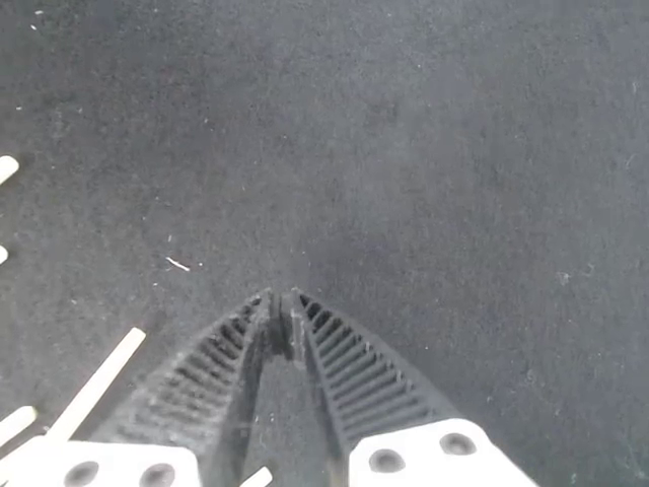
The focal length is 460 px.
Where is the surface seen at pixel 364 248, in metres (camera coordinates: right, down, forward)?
(0.016, 0.004, 0.159)

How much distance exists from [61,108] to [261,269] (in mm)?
84

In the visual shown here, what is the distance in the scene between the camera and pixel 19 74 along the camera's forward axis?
0.151 metres

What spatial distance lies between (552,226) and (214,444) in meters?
0.142

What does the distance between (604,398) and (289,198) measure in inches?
5.29

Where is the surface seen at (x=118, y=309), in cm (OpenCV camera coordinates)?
(-6.4, 2.3, 14.7)

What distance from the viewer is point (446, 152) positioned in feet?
0.548

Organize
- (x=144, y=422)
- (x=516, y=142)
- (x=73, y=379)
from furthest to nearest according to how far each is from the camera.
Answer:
(x=516, y=142)
(x=73, y=379)
(x=144, y=422)

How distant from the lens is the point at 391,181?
16.3cm

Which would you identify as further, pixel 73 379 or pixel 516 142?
pixel 516 142

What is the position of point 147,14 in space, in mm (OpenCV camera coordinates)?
(-59, -76, 159)

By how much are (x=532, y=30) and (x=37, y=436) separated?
0.725 feet

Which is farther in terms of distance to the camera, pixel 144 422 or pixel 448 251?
pixel 448 251

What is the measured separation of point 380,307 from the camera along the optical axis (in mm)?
158

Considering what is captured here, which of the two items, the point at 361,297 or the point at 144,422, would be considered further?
the point at 361,297

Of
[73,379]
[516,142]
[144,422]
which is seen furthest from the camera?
[516,142]

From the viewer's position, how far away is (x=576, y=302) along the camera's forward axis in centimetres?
16.8

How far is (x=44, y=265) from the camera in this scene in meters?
0.145

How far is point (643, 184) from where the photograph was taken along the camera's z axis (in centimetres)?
17.6

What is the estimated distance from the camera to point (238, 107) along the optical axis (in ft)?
0.522

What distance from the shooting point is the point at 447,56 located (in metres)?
0.171

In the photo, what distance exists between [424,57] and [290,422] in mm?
137

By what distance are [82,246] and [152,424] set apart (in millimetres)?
82
